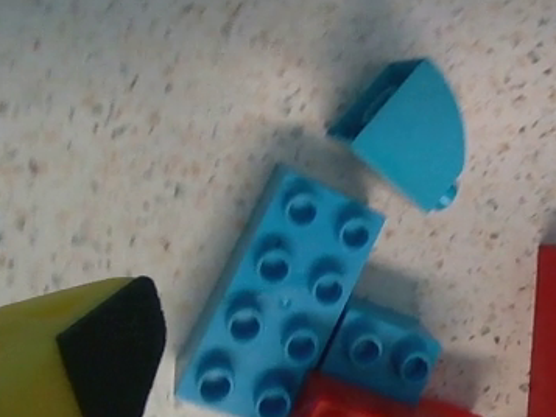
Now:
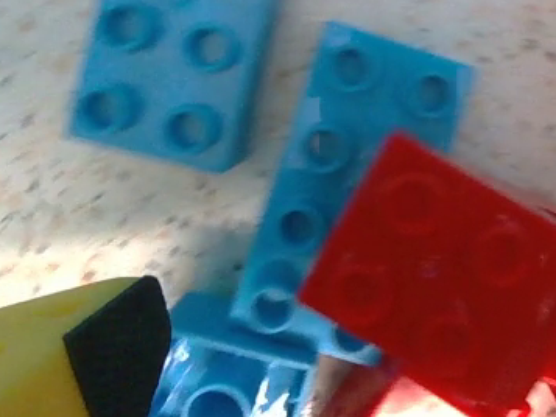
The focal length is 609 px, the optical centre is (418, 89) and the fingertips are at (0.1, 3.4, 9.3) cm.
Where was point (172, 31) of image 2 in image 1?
[271, 323]
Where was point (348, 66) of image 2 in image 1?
[365, 352]
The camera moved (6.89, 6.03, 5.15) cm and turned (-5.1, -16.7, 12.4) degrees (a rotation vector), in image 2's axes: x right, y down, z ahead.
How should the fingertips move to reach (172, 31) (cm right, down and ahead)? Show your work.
Same point in image 1: (271, 323)
Lens distortion: small
Without the rotation = (271, 323) rotated by (5.1, 16.7, -12.4) degrees = (497, 266)
Parallax in x = 497 − 172 = 325 px
Pixels from centre = 497 − 418 = 79 px
Depth = (focal length × move right − pixels from centre × move ahead) ÷ parallax = (609 × 6.89 − 79 × 5.15) ÷ 325 = (4196.01 − 406.85) ÷ 325 = 3789.16 ÷ 325 = 11.7 cm
Right of the camera = (x − centre x) × depth ÷ focal length = (172 − 418) × 11.7 ÷ 609 = -4.7 cm
Down from the camera = (y − centre y) × depth ÷ focal length = (31 − 89) × 11.7 ÷ 609 = -1.1 cm
From the fingertips = (right, down, depth) − fingertips = (-4.7, -1.1, 11.7) − (0.1, 3.4, 9.3) = (-4.8, -4.5, 2.4) cm
Between the fingers? no
